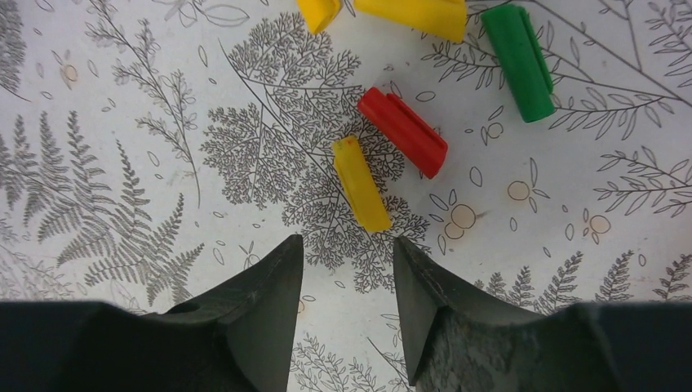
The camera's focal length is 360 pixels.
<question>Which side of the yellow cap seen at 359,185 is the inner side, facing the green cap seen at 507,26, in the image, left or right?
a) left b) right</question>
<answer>b</answer>
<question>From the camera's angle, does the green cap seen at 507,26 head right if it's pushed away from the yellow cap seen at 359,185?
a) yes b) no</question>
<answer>a</answer>
